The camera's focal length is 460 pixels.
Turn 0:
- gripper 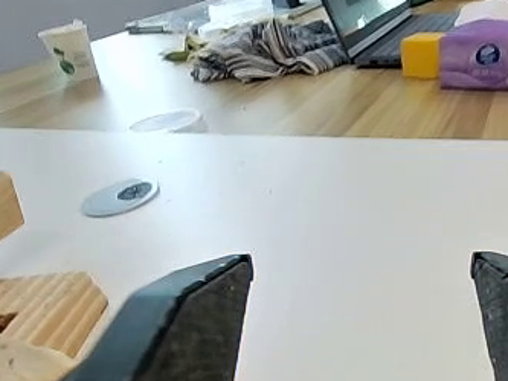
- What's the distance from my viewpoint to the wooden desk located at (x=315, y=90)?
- 64.8 centimeters
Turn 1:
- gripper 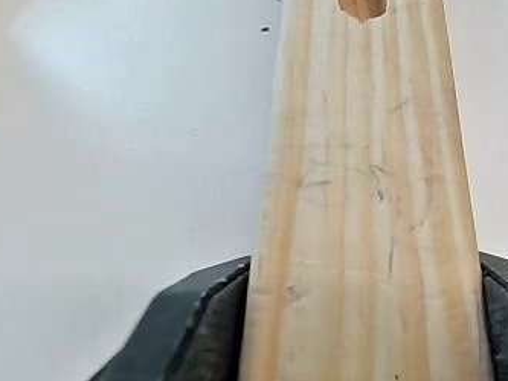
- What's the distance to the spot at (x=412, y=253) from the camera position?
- 7.9 centimeters
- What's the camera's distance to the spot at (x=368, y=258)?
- 8.0 centimeters
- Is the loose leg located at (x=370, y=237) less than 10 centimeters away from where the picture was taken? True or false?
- True
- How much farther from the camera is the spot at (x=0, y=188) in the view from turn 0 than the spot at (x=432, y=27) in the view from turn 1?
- 23.3 centimeters
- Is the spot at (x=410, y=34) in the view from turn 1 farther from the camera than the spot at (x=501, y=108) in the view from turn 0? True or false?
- False
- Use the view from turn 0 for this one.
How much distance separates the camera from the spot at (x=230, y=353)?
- 9.0 centimeters
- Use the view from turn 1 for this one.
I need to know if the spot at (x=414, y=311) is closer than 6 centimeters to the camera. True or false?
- False
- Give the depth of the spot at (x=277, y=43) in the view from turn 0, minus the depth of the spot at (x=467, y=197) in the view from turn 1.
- 70.4 centimeters
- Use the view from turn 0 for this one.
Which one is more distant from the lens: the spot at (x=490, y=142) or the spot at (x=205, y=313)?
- The spot at (x=490, y=142)
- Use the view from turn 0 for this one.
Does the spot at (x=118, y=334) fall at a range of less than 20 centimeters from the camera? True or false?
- True
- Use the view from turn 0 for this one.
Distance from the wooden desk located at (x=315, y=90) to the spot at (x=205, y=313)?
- 59.8 centimeters
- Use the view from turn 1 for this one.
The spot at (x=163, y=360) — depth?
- 6.2 centimeters
